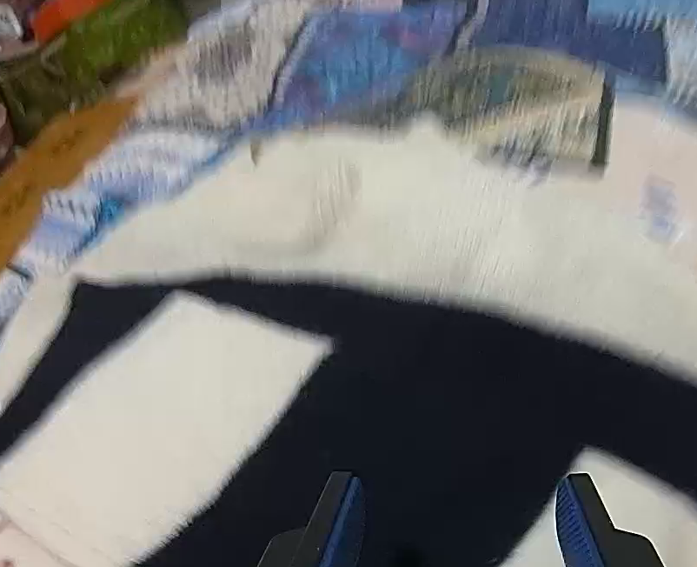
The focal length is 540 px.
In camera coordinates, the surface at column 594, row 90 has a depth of 11.3 in.
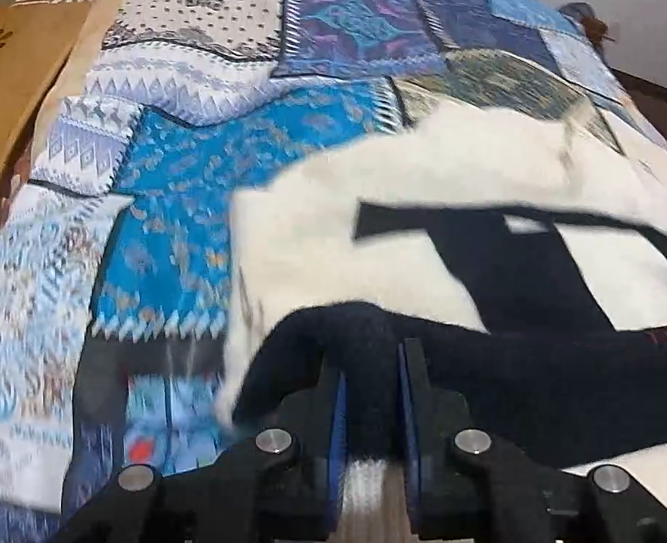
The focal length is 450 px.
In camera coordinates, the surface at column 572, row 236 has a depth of 10.9 in.
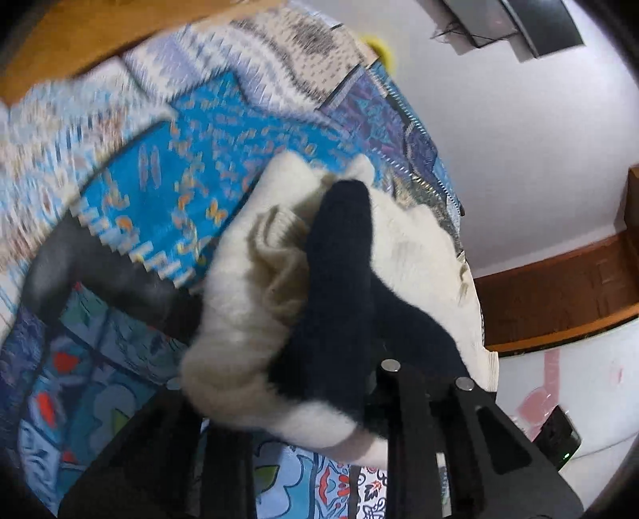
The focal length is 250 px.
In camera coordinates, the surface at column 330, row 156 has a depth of 9.3 in.
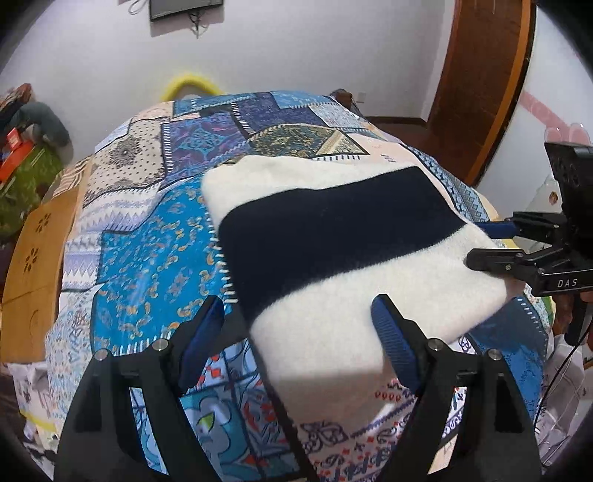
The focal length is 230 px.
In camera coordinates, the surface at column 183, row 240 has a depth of 9.8 in.
